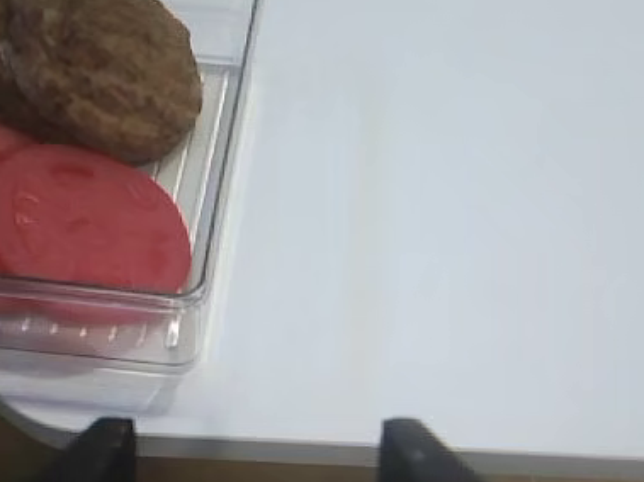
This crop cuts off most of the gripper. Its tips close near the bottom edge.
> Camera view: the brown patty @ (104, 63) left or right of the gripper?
Left
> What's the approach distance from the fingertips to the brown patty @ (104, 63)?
0.256 m
